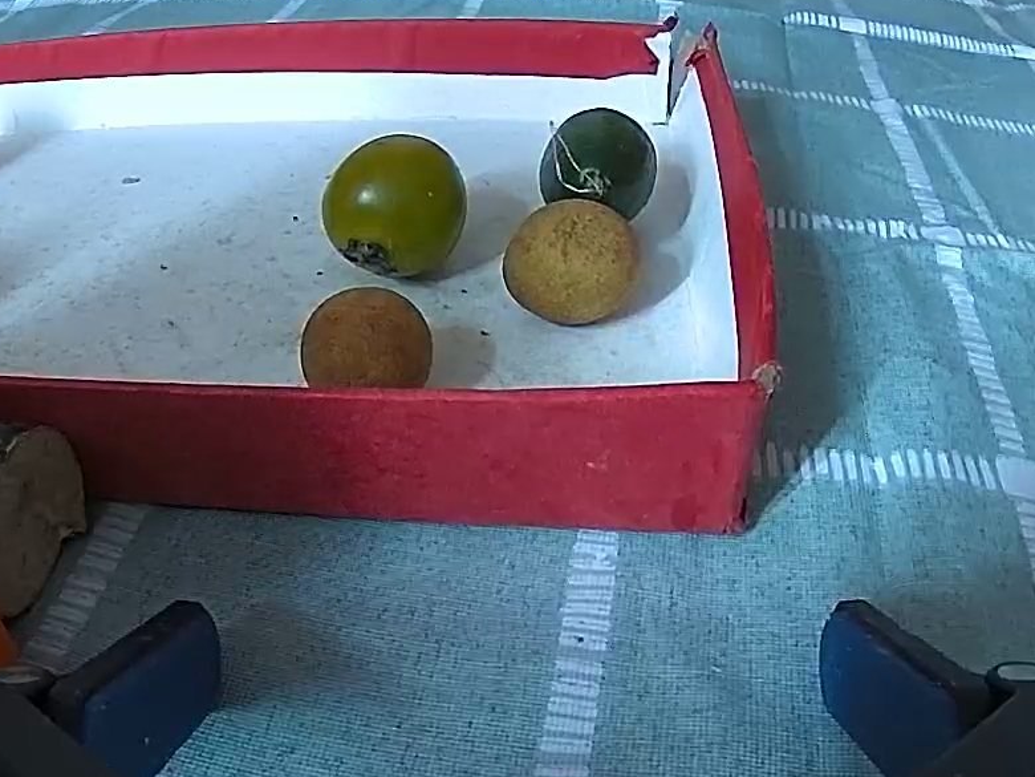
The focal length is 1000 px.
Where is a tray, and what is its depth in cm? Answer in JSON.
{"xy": [114, 263], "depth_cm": 25.2}
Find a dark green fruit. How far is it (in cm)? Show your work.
Location: (394, 197)
Opposite edges: (365, 267), (428, 140)
Apparent span = sqrt((428 - 365)**2 + (267 - 140)**2) = 142 px
Physical span ~ 3.4 cm
Depth = focal length * physical span / apparent span = 1000 * 3.4 / 142 = 23.9 cm
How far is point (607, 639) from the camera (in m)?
0.161
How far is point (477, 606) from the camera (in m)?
0.166
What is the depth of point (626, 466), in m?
0.167
